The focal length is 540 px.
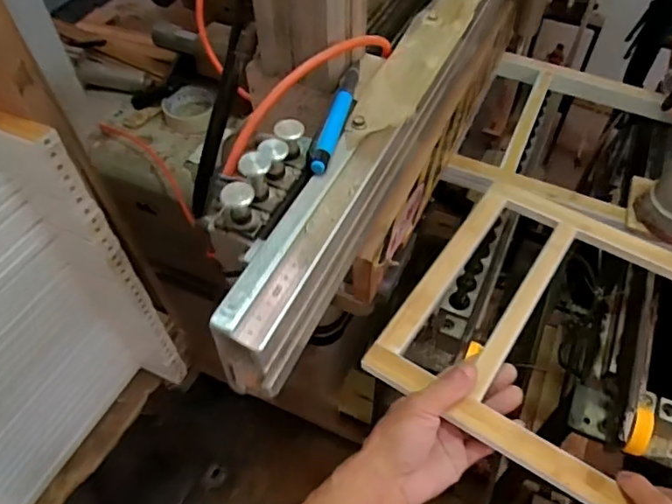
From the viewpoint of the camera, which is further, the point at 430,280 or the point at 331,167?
the point at 430,280

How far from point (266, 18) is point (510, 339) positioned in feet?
1.10

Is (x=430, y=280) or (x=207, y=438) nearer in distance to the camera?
(x=430, y=280)

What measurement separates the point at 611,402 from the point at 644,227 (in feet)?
0.66

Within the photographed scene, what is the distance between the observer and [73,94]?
848 mm

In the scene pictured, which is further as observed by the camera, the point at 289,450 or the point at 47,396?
the point at 289,450

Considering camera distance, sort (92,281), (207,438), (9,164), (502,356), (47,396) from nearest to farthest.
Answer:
(502,356)
(9,164)
(92,281)
(47,396)
(207,438)

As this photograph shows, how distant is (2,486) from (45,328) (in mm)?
223

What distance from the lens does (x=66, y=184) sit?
524mm

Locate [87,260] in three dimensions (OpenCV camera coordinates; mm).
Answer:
(-271, 9, 610)

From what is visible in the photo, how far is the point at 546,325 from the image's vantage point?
112.5 centimetres

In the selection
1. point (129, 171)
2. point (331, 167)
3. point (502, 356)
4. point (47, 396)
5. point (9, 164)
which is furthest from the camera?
point (129, 171)

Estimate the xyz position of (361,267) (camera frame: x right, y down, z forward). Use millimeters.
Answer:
(23, 14, 481)

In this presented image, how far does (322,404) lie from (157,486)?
0.50 m

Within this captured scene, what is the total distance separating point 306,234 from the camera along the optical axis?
33.0cm

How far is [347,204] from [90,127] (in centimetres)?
69.5

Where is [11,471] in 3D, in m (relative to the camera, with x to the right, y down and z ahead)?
(-0.414, 0.281, 0.721)

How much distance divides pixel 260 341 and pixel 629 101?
718 mm

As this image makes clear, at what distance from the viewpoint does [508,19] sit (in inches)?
29.91

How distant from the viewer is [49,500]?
2.567ft

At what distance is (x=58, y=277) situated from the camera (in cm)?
65.5

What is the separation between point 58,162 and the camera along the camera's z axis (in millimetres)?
505

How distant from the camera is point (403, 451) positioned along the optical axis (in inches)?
16.63
